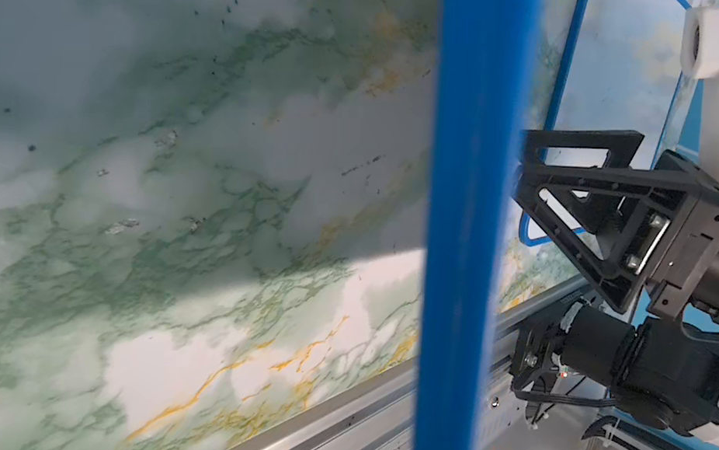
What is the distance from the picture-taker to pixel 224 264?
0.673 feet

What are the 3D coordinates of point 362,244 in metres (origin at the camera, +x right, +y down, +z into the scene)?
(0.003, 0.009, 0.260)

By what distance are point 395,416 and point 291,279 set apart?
0.494ft

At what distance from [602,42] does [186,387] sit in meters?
0.370

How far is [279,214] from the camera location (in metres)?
0.217

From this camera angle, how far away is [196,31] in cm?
17.2

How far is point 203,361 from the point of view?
8.32 inches

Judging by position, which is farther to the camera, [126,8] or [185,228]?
[185,228]

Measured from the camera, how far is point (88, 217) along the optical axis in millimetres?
166

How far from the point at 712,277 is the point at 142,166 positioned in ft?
0.864

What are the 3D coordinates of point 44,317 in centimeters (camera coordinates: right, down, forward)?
(-9.3, 2.6, 16.5)

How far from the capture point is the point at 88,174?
16.2 centimetres

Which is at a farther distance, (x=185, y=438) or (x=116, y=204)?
(x=185, y=438)

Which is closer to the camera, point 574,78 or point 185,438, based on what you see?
point 185,438

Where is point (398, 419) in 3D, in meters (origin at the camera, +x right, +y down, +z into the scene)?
(0.028, 0.122, 0.342)

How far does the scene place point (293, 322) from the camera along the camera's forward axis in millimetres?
242

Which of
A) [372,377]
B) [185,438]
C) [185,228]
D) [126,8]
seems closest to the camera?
[126,8]

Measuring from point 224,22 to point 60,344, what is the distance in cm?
10.8

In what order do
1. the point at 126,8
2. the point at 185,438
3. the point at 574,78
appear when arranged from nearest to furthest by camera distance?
the point at 126,8 < the point at 185,438 < the point at 574,78

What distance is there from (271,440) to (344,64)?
0.169 metres

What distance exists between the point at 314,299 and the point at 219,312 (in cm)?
5.0

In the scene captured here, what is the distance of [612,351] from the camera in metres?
0.465

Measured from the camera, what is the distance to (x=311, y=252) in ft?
0.779
